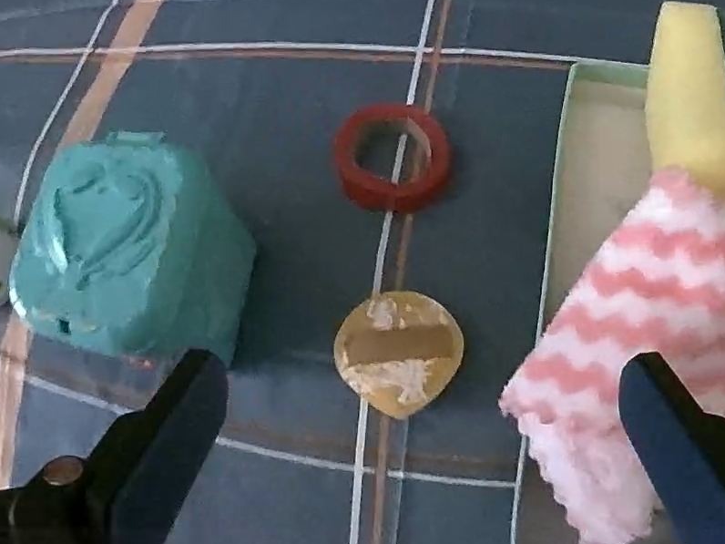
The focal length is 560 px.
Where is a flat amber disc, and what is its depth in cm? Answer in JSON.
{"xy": [398, 343], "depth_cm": 22.1}
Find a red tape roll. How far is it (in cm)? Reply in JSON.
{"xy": [393, 156], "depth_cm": 28.1}
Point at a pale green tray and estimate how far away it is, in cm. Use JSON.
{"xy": [591, 76], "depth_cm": 26.4}
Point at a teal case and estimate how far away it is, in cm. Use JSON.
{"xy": [134, 235], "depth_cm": 17.8}
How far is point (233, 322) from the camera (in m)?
0.234
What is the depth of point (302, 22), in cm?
32.7
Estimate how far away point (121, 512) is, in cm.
6.3
